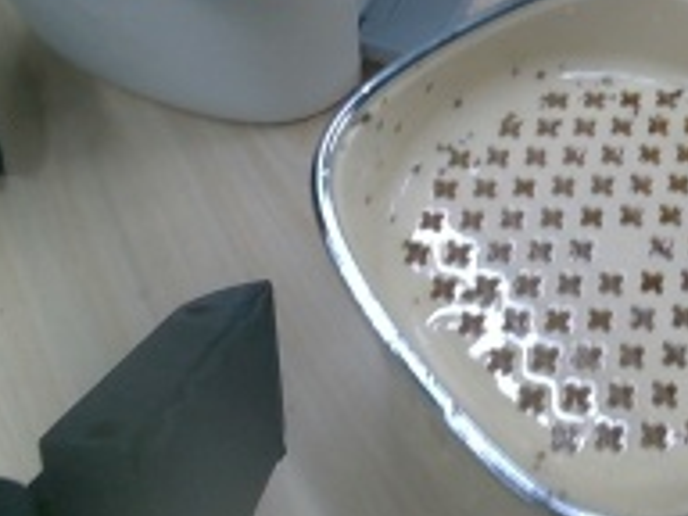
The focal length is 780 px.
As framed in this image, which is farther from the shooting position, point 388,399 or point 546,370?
point 388,399

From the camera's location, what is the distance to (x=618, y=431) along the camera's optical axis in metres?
0.18

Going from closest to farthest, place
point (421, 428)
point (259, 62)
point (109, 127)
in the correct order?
1. point (421, 428)
2. point (259, 62)
3. point (109, 127)

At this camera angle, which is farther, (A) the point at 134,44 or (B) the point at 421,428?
(A) the point at 134,44

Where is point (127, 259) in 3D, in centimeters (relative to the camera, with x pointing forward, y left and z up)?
(34.5, 8.7, -0.1)

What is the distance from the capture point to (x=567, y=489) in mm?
175

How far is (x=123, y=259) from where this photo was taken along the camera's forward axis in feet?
1.13

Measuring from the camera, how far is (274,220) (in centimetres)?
34.6

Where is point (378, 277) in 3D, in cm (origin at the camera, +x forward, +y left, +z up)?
(19.9, -0.9, -0.5)

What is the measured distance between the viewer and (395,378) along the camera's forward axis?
0.30 meters

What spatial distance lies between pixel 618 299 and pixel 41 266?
0.25m

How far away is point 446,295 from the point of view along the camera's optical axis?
20.6 centimetres

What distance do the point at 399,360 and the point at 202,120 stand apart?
9.23 inches

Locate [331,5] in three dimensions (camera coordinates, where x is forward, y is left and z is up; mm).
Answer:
(310, 3, 98)

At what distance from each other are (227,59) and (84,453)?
27.8 centimetres

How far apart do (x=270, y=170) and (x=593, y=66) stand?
0.547 feet

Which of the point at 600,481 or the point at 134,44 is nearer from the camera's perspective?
the point at 600,481

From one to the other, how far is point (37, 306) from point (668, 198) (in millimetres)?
251

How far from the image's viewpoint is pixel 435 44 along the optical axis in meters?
0.21

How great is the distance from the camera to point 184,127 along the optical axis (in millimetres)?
376

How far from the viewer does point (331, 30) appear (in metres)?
0.33

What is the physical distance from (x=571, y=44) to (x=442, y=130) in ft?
0.16

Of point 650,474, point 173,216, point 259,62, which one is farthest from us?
point 173,216
